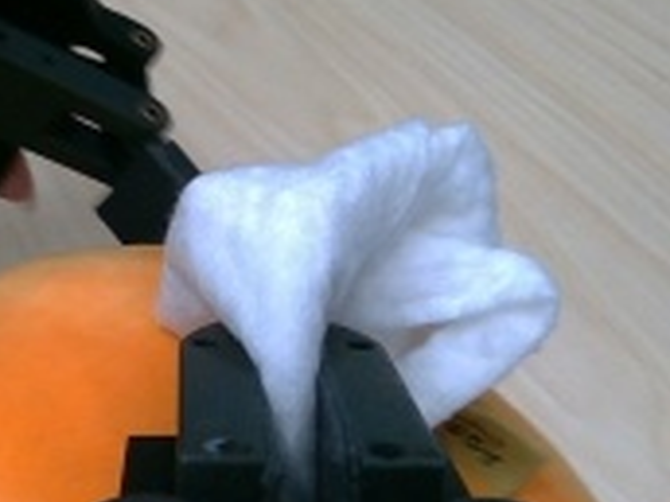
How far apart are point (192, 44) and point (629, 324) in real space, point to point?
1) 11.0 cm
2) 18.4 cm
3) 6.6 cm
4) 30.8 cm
2
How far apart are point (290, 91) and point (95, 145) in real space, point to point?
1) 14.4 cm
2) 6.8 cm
1
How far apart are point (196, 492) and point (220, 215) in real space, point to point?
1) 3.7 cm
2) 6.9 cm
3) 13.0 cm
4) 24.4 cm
1
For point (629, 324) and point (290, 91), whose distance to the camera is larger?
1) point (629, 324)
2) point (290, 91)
2
